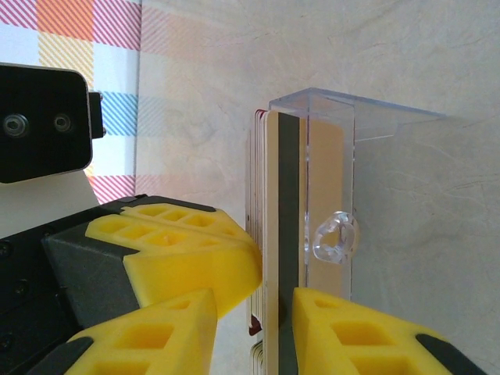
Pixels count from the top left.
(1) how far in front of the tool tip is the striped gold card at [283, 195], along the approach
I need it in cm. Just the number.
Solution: 1.4
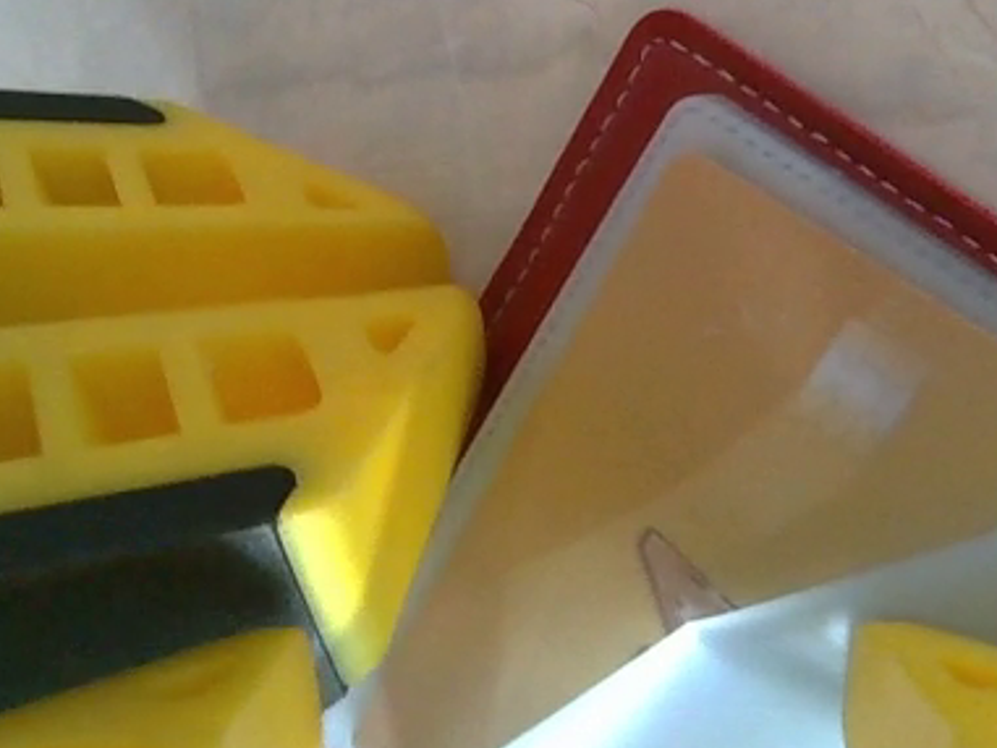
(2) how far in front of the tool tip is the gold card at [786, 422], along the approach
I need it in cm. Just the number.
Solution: 1.8
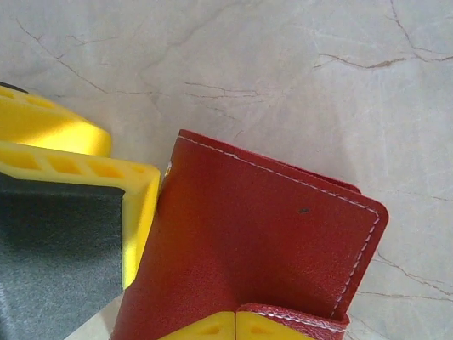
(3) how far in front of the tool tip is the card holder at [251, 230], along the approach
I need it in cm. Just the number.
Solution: 2.6
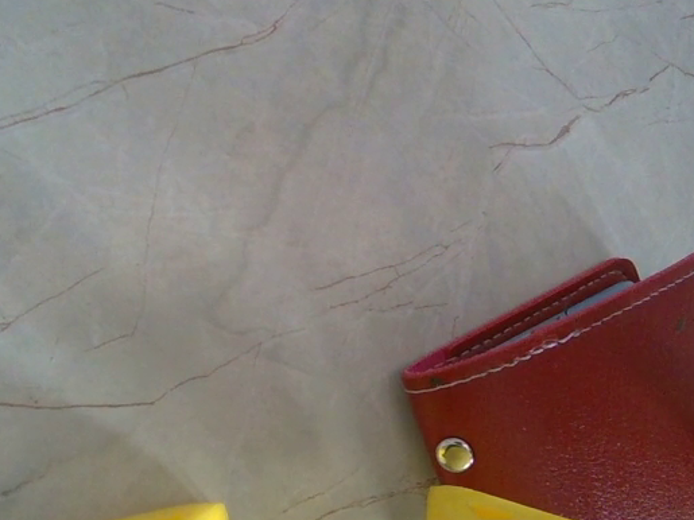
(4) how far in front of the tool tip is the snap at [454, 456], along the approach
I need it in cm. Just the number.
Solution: 0.9
